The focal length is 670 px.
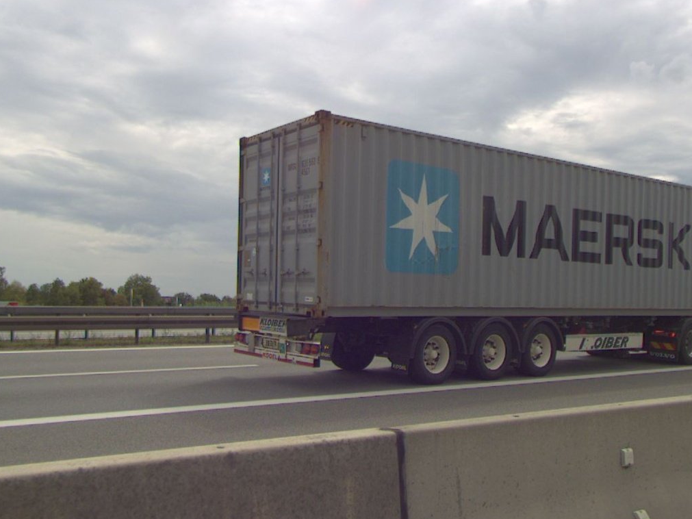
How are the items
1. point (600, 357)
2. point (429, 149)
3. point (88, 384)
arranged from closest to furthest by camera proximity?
point (88, 384) → point (429, 149) → point (600, 357)

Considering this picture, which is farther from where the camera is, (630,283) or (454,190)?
(630,283)

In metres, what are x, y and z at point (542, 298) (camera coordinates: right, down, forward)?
(3.67, 0.70, 13.06)

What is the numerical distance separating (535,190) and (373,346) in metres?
4.67

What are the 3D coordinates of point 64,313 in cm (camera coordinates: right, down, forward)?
(-667, 122, 1542)

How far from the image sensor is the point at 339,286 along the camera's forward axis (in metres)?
10.0

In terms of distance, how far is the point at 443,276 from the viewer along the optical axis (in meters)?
11.4

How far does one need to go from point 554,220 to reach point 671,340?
190 inches

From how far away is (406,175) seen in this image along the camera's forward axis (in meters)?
10.8

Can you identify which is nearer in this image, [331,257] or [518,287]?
[331,257]

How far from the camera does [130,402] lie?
8023mm

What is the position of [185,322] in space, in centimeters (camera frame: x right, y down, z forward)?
(-235, 89, 967)

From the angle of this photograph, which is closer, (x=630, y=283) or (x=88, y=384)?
(x=88, y=384)

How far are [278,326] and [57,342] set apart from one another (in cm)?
728

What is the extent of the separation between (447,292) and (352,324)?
6.87 feet

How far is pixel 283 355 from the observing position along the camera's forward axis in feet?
38.7

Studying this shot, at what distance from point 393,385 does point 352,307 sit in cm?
131

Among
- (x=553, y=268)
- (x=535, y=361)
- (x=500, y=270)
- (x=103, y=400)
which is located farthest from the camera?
(x=535, y=361)

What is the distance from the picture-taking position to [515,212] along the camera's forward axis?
12.6 meters

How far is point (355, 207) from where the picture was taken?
10.2 metres

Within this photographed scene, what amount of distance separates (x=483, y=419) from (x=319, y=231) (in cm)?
349

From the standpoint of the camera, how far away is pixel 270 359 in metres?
11.7

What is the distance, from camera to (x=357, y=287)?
33.7 feet
